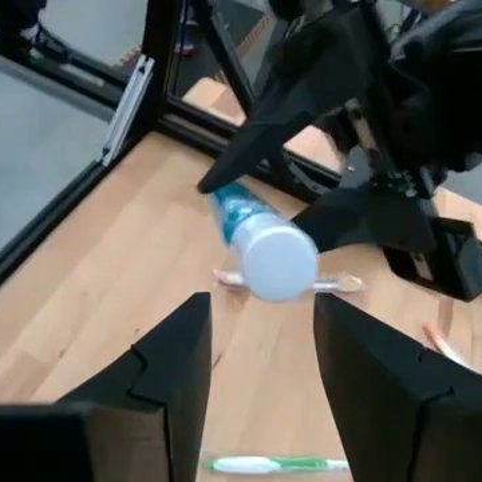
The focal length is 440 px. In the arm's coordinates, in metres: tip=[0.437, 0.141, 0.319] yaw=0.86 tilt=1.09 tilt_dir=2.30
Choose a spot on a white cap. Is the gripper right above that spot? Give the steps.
White cap: pixel (277, 249)
Spot straight below the gripper: below the image
Gap right in the image ~ 0.003 m
Gap up in the image ~ 0.020 m
Image right, in the arm's axes = (cos(yaw), sin(yaw)) = (cos(0.86), sin(0.86)) = (0.652, 0.758)
Image up, in the arm's axes = (-sin(yaw), cos(yaw)) = (-0.758, 0.652)
Move = gap right * image right + gap up * image up = 0.003 * (0.652, 0.758) + 0.020 * (-0.758, 0.652) = (-0.013, 0.015) m
Goal = tip + move = (0.437, 0.141) + (-0.013, 0.015) = (0.424, 0.156) m
Distance to move = sqrt((-0.013)**2 + 0.015**2) = 0.01985 m
Lined up (within 0.02 m)? 0.01985 < 0.02, so yes
